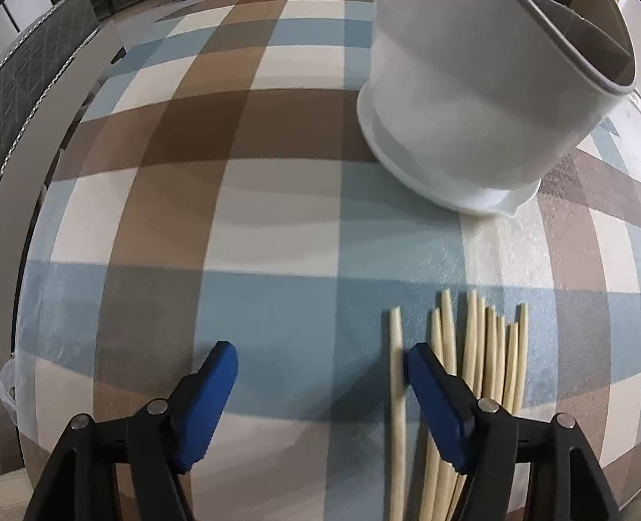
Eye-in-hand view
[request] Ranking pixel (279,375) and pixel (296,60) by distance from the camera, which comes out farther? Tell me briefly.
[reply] Pixel (296,60).
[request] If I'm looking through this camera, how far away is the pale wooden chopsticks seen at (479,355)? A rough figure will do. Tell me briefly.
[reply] It's about 12 centimetres away.
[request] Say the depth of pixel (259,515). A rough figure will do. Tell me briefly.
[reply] Roughly 10 centimetres from the viewpoint.
